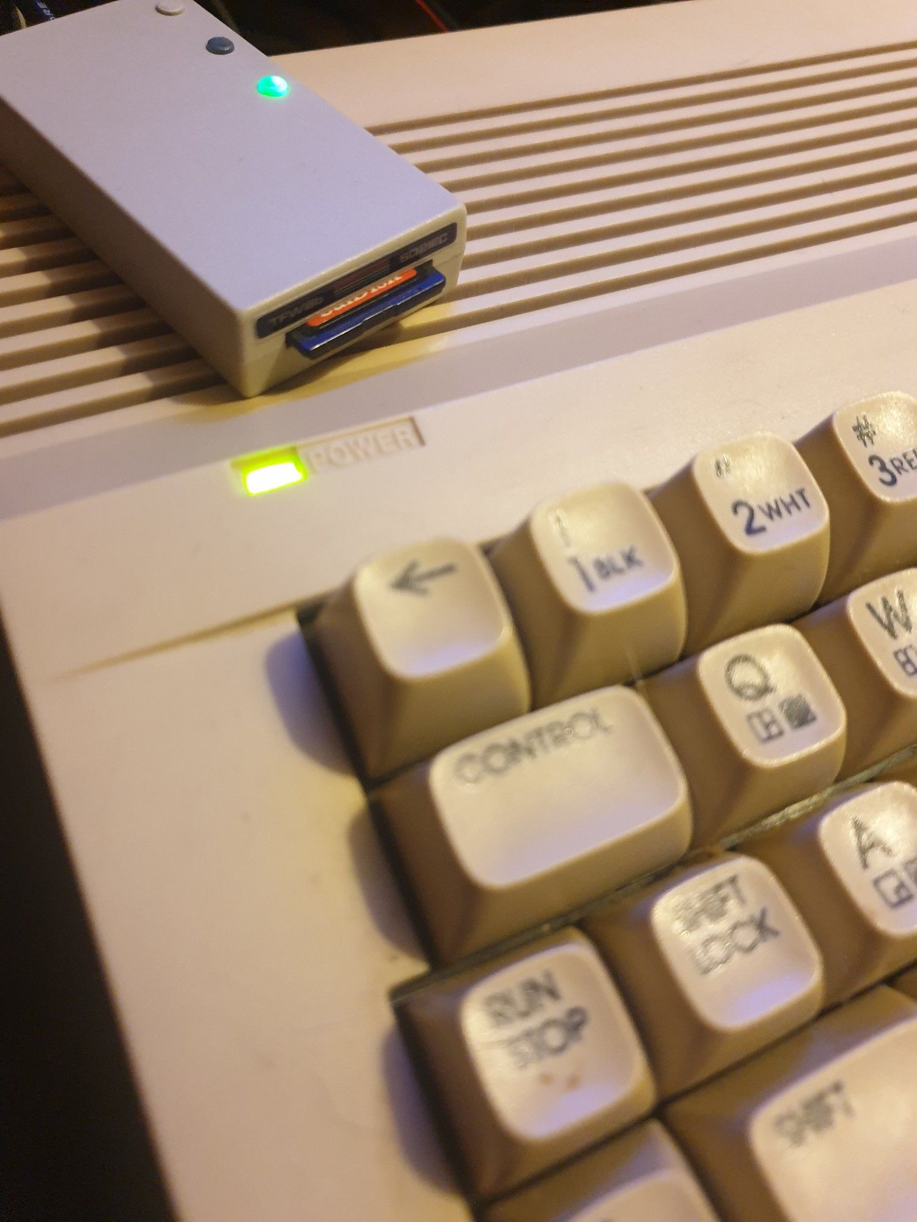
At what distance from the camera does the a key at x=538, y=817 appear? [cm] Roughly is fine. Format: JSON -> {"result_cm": 15}
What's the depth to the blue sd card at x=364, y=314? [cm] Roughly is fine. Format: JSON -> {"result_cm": 17}
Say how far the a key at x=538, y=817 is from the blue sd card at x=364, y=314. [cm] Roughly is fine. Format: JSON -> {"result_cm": 7}
